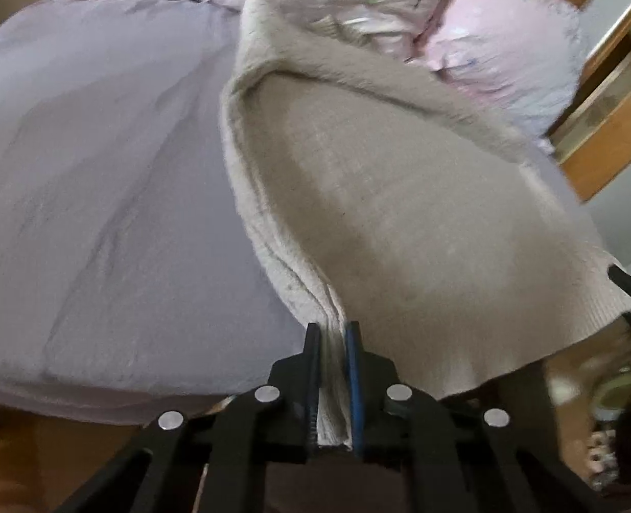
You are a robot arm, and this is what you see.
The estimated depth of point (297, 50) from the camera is twenty-four centimetres.
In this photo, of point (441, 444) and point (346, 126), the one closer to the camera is point (441, 444).
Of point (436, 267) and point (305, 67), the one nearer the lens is point (436, 267).
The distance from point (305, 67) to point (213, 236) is eighteen centimetres.
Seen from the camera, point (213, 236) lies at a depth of sixteen centimetres.
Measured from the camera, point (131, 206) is fifteen centimetres away.
